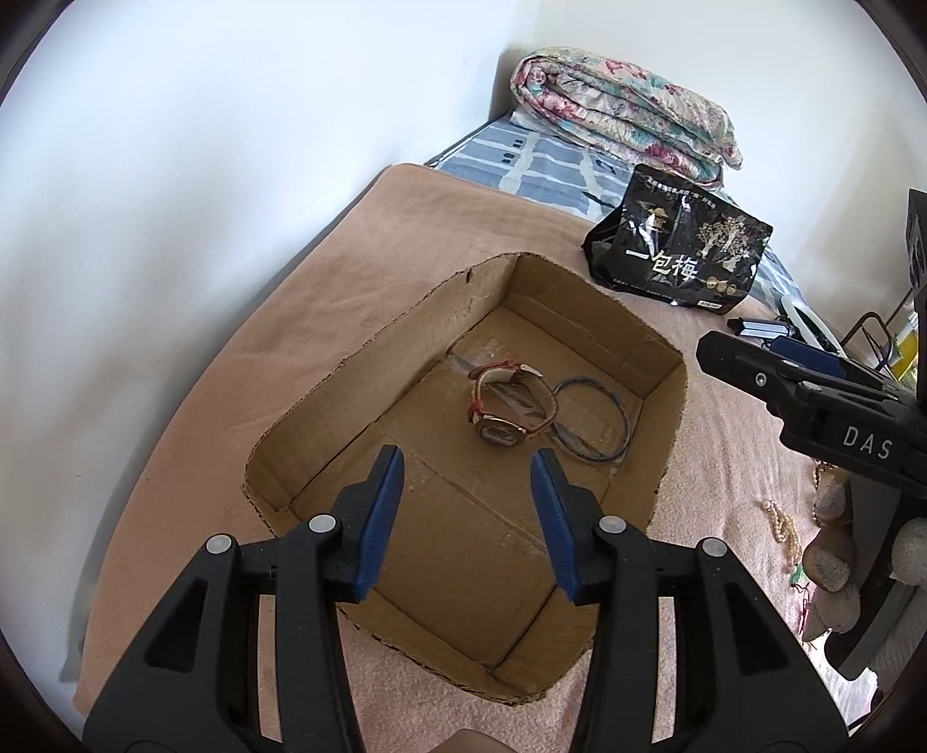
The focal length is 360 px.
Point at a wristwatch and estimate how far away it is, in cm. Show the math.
Pixel: (497, 430)
Edges: (489, 363), (527, 438)
Apparent span = sqrt((527 - 489)^2 + (438 - 363)^2) = 84 px
True span: about 5.6 cm
Depth = focal length * true span / apparent span = 360 * 5.6 / 84 = 24.0 cm
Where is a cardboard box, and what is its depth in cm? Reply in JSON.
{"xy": [464, 597], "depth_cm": 16.8}
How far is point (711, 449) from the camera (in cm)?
26.3
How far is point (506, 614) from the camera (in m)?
0.164
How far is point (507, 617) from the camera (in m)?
0.163
